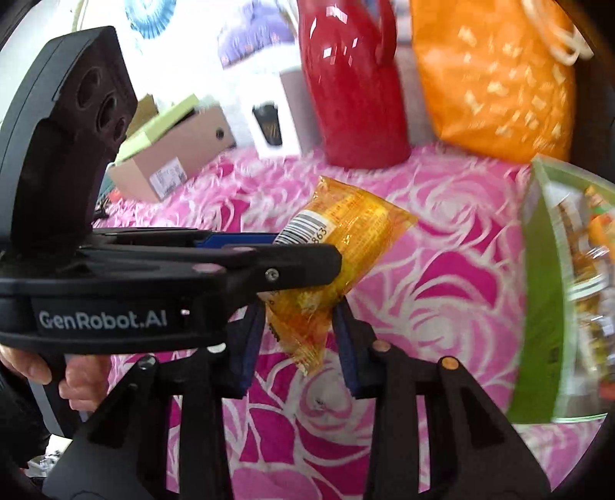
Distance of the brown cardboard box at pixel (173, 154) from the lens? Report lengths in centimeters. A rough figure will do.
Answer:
43 cm
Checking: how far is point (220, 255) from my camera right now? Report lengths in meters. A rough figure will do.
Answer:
0.07 m
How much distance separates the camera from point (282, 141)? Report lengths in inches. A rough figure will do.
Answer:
14 in
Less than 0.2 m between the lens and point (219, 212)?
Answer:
No
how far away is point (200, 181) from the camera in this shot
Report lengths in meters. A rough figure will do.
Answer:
0.42 m
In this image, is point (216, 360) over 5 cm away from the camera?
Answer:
Yes
